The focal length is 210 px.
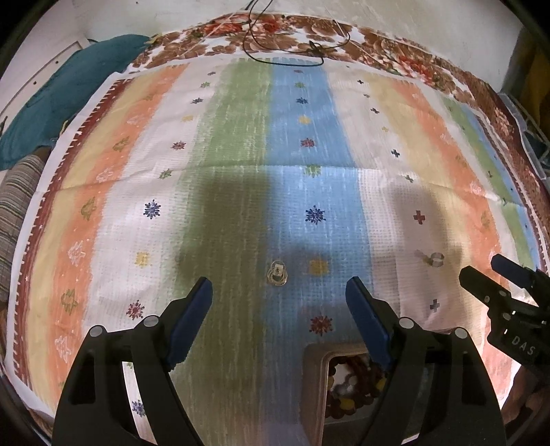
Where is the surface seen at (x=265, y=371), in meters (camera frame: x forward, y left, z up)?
(0.159, 0.012, -0.132)

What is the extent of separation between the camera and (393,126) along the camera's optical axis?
0.315 metres

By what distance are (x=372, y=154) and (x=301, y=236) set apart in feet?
0.560

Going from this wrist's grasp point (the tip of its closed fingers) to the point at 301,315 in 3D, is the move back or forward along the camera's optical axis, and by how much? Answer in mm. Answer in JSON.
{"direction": "forward", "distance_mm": 57}

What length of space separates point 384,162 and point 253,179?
189 mm

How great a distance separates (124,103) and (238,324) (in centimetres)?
52.5

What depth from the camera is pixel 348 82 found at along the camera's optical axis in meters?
0.374

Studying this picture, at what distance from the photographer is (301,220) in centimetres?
22.9

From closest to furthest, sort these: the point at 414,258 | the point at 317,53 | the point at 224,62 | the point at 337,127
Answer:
the point at 414,258 < the point at 337,127 < the point at 224,62 < the point at 317,53

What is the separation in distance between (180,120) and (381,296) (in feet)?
1.254

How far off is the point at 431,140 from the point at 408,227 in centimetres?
23.9

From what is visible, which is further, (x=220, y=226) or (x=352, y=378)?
(x=220, y=226)

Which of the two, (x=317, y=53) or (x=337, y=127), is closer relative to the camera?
(x=337, y=127)

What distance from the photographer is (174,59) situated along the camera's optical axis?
0.419 metres

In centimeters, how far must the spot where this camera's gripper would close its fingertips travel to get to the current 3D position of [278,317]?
7.4

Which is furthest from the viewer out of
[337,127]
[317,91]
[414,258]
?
[317,91]

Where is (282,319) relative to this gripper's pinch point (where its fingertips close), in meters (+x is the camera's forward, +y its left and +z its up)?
(0.053, -0.004, -0.053)

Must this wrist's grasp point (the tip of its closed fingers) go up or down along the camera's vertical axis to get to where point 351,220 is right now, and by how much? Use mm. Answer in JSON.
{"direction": "up", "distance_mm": 42}

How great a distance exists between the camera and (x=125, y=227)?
0.209m

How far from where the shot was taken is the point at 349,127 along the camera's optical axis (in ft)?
0.991

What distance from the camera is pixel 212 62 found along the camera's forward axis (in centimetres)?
39.7

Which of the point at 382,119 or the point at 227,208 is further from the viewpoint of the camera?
the point at 382,119

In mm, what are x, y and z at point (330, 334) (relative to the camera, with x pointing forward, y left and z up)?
(180, -50, -104)

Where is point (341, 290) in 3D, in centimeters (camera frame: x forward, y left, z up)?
(19.9, -6.4, -6.4)

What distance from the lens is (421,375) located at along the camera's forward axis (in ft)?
0.142

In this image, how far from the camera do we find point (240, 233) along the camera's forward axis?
21.9 cm

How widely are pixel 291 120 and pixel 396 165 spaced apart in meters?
0.174
